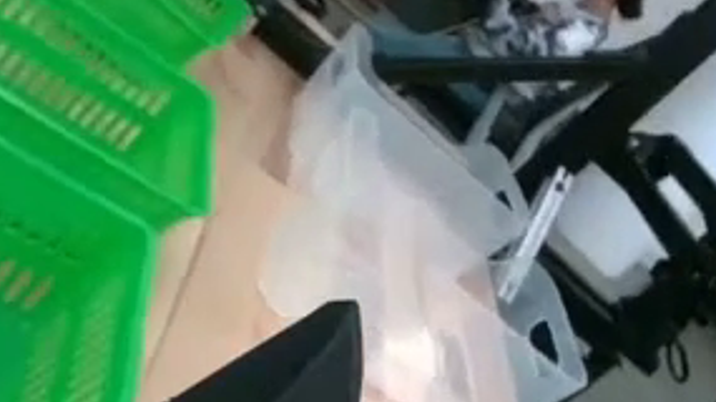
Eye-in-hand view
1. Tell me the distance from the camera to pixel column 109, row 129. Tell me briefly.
Somewhere near 17.3 inches.
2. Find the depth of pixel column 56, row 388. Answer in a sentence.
It's about 11.0 inches away.
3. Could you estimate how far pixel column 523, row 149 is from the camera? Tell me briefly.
About 33.1 inches.
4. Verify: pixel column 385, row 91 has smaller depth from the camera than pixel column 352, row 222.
Nope.
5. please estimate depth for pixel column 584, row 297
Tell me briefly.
Roughly 36.8 inches.
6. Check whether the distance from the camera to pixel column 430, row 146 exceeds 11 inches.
Yep.
